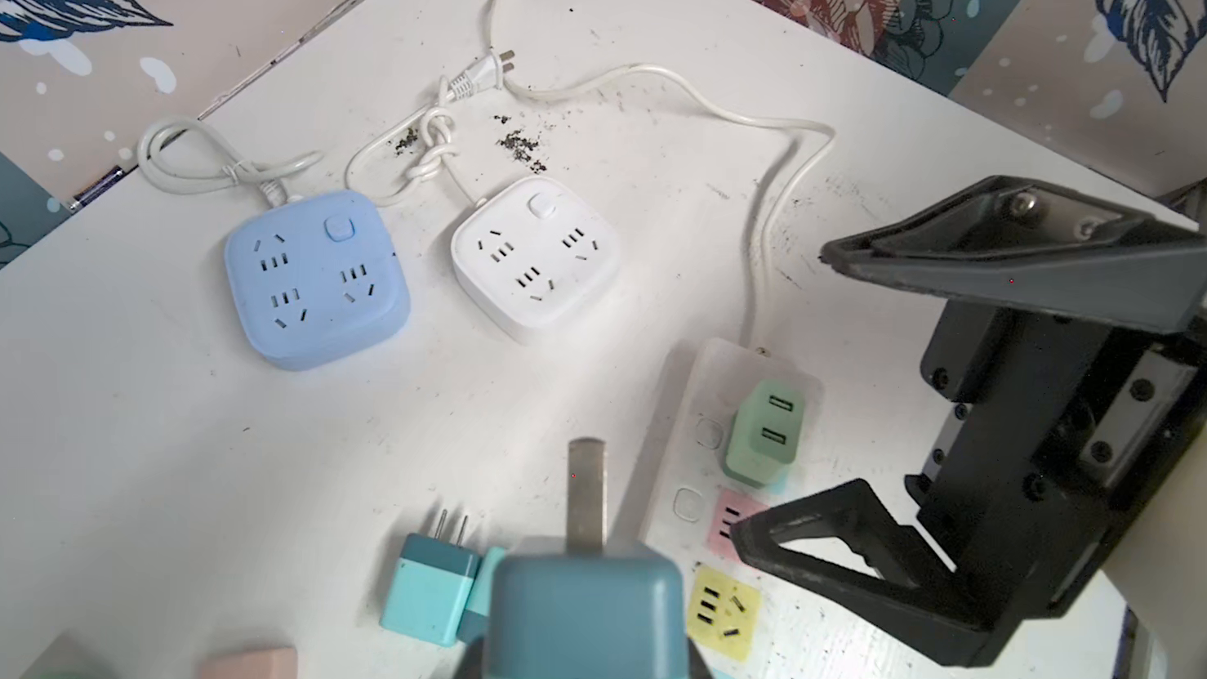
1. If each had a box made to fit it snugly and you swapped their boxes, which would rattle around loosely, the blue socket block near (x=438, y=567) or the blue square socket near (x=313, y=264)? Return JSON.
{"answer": "the blue socket block"}
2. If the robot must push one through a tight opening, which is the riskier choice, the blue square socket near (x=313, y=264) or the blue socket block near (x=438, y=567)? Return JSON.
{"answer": "the blue square socket"}
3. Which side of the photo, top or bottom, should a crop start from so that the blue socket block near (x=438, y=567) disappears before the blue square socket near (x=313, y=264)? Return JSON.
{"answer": "bottom"}
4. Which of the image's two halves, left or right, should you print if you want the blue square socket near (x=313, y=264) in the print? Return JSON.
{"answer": "left"}
